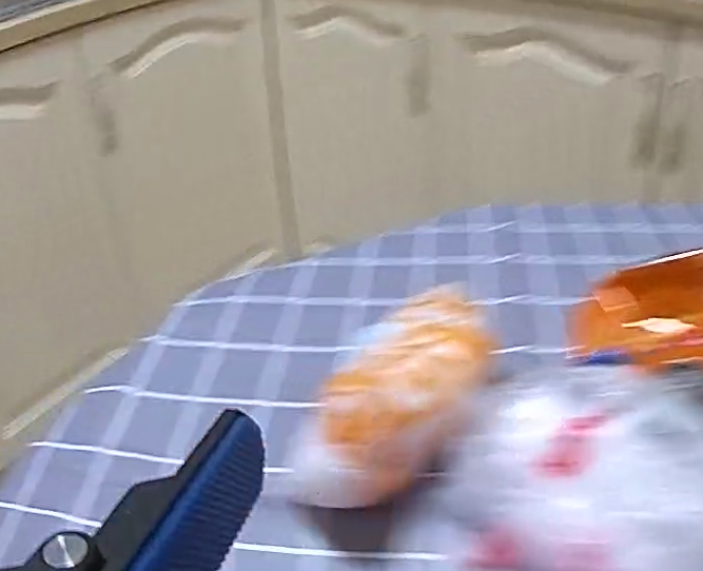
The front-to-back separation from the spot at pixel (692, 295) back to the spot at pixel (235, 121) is 41 inches.
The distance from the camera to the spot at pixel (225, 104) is 49 inches.
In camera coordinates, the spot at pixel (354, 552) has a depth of 9 inches.
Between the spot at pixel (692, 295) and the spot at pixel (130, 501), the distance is 10 inches.
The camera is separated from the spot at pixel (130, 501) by 3 inches.
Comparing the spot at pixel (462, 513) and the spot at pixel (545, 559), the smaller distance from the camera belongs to the spot at pixel (545, 559).
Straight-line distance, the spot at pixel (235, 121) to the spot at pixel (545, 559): 49 inches.
